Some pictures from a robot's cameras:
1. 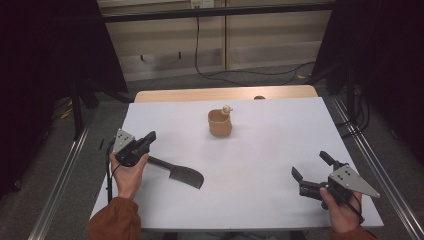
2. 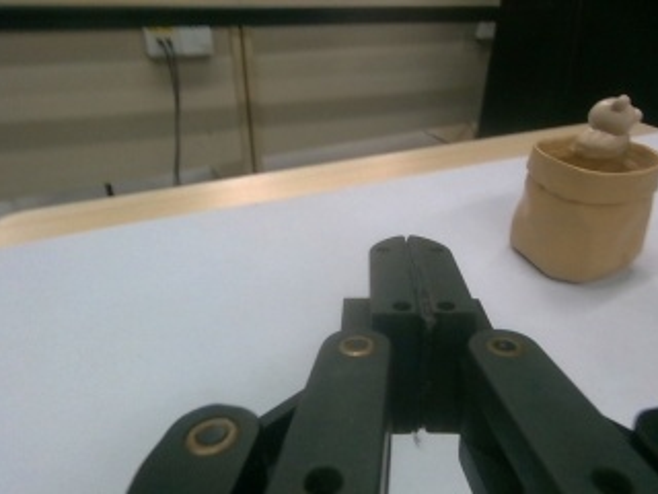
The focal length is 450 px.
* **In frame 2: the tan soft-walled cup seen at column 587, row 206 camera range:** 9.6 in.
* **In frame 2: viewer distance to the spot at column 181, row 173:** 58.4 in.
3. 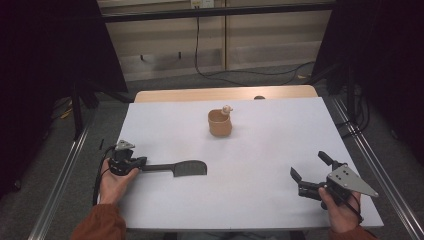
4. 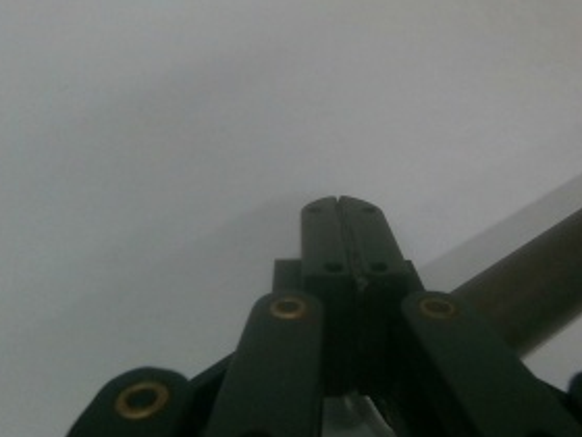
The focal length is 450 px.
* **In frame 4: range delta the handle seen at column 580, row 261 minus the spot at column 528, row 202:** -1.2 in.
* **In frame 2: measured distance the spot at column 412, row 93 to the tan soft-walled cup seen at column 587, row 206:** 58.8 in.
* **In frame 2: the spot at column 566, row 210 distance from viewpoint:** 9.9 in.
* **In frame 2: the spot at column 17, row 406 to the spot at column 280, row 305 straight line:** 5.0 in.
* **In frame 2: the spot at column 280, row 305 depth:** 10.3 in.
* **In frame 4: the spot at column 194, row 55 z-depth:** 5.6 in.
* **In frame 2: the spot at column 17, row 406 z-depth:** 8.1 in.
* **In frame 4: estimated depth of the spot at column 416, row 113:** 5.4 in.
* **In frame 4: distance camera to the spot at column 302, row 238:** 3.5 in.
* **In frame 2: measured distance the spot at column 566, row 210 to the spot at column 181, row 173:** 54.9 in.
